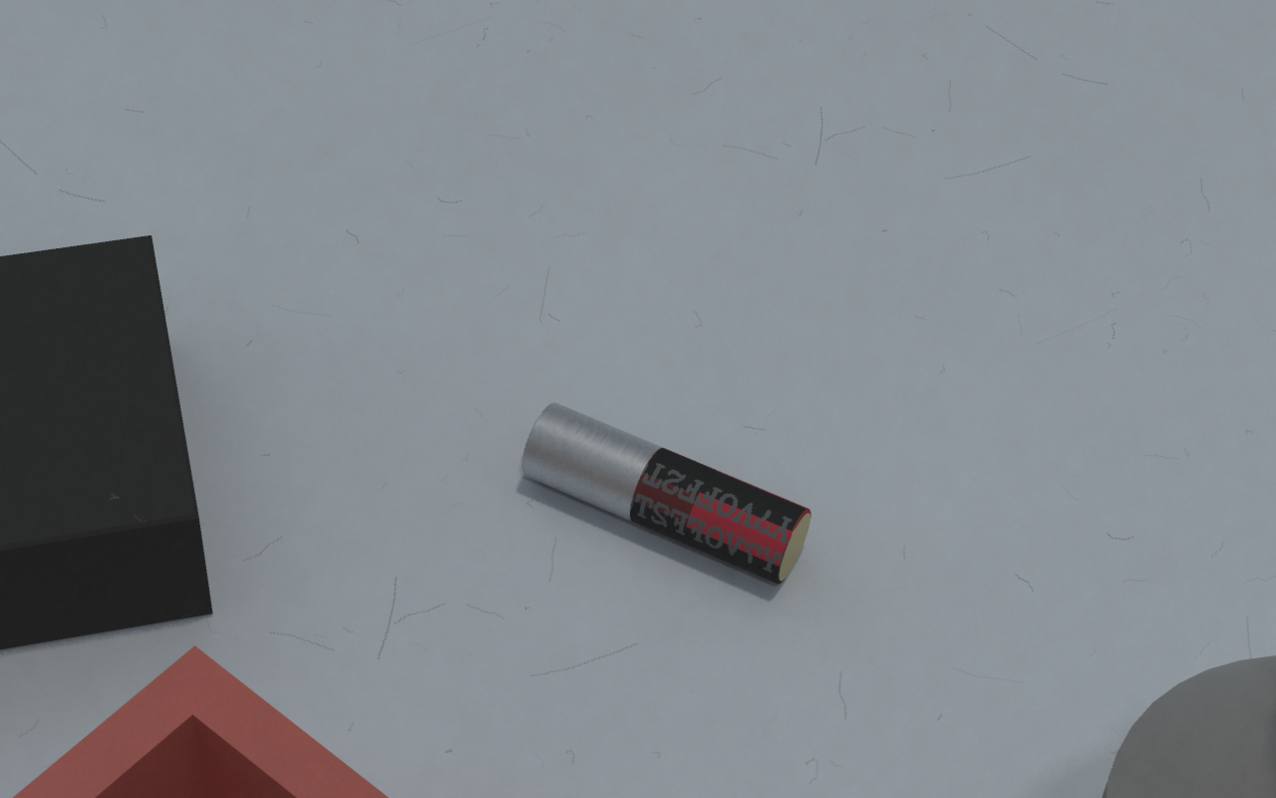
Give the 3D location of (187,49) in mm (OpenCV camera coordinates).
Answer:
(-121, -94, 679)

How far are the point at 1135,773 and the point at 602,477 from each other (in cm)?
20.0

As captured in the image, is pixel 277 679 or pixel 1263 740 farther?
pixel 277 679

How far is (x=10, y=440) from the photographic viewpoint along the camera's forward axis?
542mm

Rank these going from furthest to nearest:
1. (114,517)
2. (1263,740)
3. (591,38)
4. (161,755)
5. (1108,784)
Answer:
(591,38)
(114,517)
(161,755)
(1108,784)
(1263,740)

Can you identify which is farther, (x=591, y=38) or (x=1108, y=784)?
(x=591, y=38)

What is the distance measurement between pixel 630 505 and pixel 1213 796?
21.5cm

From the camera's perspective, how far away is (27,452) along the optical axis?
540mm

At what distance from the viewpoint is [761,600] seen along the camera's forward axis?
22.30 inches

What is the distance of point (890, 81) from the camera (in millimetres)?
682

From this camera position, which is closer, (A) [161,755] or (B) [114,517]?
(A) [161,755]

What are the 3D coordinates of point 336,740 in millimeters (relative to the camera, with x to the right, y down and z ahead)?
(-64, 73, 538)

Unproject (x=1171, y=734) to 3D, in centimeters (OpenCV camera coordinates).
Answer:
(8.3, 5.2, 39.1)

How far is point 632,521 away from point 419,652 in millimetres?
58

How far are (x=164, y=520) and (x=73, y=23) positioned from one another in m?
0.21

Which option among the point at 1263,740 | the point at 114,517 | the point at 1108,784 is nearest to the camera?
the point at 1263,740

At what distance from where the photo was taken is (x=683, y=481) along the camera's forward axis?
565 mm

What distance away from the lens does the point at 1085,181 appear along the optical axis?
660 millimetres

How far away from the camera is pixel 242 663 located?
54.9 centimetres

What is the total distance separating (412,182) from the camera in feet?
2.13

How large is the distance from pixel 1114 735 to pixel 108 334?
23.8 cm

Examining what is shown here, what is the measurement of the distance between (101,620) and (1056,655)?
0.688 feet

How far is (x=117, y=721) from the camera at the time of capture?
450 mm
